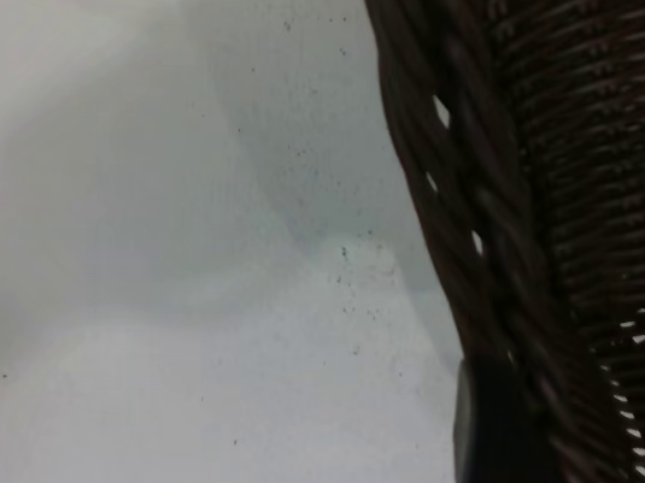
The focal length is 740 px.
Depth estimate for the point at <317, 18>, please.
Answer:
Maybe 199 mm.
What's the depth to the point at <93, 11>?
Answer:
194 mm or so.
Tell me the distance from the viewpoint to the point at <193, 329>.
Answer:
Estimated at 233 mm.
